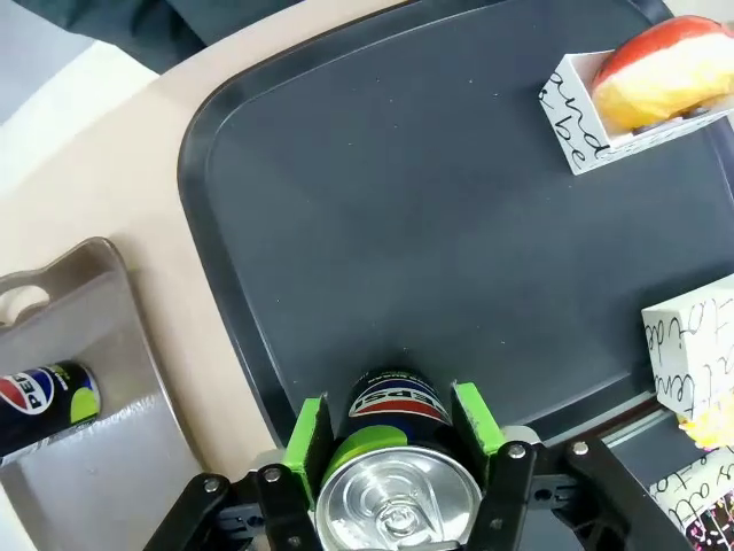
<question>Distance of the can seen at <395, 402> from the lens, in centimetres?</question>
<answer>The distance between the lens and the can seen at <395, 402> is 13.8 centimeters.</answer>
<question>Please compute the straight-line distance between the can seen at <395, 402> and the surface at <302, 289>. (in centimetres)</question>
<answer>The distance of the can seen at <395, 402> from the surface at <302, 289> is about 11.1 centimeters.</answer>
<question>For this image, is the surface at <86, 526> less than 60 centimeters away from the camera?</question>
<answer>Yes.</answer>
